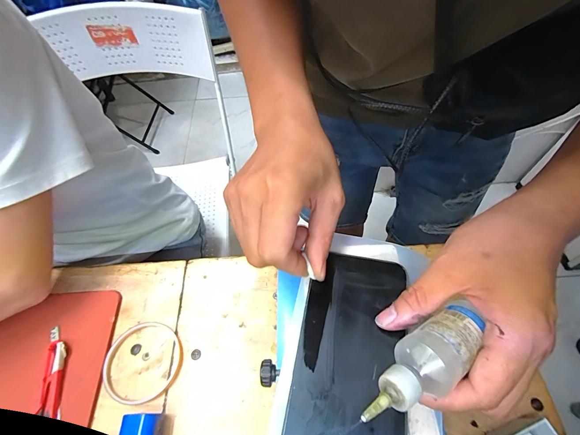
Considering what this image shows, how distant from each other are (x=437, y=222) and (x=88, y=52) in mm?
839

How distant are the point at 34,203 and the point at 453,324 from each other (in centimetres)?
38.7

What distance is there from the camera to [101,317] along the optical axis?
362 millimetres

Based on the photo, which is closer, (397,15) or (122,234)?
(397,15)

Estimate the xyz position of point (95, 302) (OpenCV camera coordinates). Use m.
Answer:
(-0.241, 0.106, 0.374)

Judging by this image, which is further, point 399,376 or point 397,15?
point 397,15

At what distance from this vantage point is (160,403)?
31.6 centimetres

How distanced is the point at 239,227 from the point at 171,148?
143.4cm

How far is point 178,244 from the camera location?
0.58 m

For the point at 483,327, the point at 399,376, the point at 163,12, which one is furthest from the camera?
the point at 163,12

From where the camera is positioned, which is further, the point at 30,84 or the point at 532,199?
the point at 30,84

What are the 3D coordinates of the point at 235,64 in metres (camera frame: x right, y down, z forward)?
(-0.330, -0.936, 1.846)

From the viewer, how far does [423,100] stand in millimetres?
356

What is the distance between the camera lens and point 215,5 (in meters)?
1.52

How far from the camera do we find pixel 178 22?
63.3cm

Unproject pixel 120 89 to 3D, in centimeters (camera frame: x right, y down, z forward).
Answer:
(-89.3, -67.6, 159.5)

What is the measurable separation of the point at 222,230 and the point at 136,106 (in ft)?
4.05

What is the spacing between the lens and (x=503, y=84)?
0.830 ft

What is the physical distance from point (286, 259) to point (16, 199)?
0.28 metres

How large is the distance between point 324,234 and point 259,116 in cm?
11.9

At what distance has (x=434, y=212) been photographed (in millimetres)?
602

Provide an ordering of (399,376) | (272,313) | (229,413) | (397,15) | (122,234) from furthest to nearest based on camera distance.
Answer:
(122,234) > (272,313) > (229,413) > (397,15) > (399,376)

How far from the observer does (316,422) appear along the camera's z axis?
189mm
